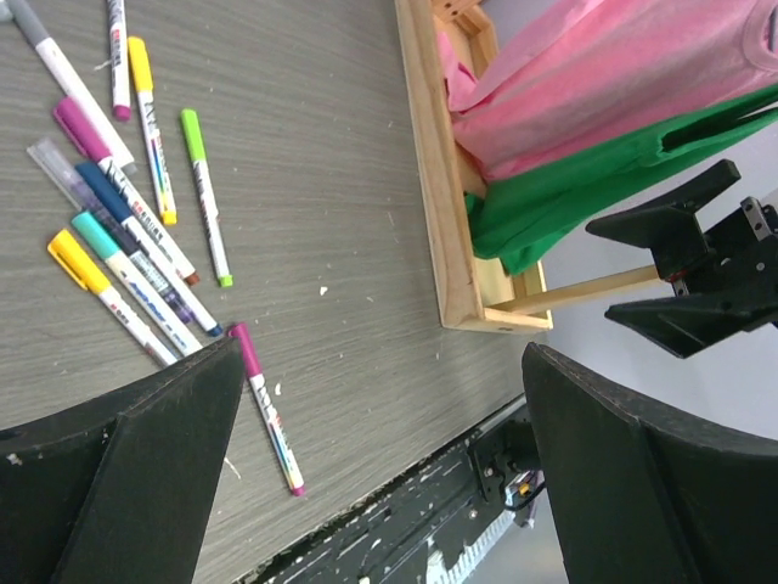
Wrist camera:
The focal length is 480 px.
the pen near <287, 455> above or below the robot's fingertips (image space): Below.
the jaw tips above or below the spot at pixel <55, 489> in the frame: Above.
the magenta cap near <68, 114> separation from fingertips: 284 millimetres.
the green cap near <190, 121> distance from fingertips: 305 millimetres.
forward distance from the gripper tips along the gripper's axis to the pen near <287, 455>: 55 millimetres.
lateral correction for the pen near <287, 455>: Left.
